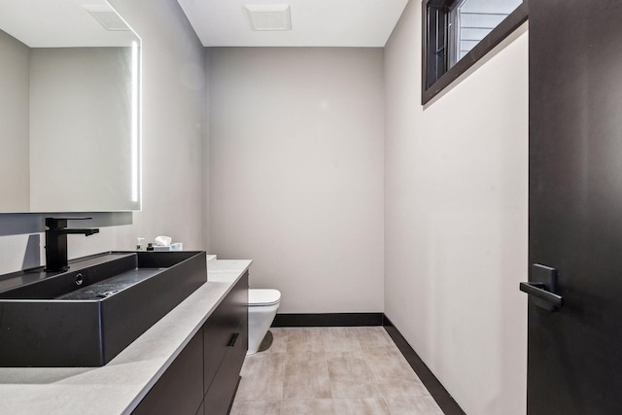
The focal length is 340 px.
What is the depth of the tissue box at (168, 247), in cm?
206.9
